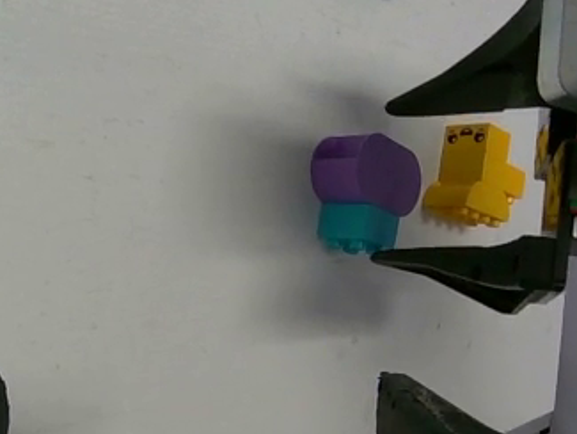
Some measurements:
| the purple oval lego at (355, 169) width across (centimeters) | 4 |
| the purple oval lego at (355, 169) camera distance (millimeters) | 363 |
